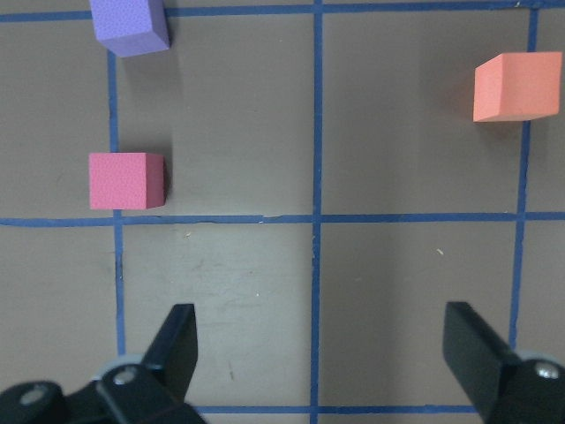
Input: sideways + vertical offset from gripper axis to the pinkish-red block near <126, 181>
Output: About 19.1 cm to the left and 1.1 cm up.
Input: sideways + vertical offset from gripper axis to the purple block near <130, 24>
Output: About 17.8 cm to the left and 16.9 cm up.
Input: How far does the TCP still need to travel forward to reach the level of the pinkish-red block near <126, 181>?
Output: Still 28.2 cm.
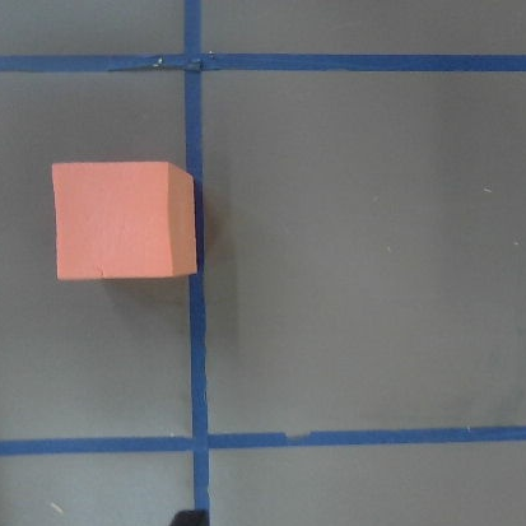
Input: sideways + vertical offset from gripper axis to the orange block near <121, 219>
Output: About 12.7 cm to the left and 8.8 cm up.
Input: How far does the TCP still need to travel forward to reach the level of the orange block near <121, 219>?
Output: Still 15.4 cm.
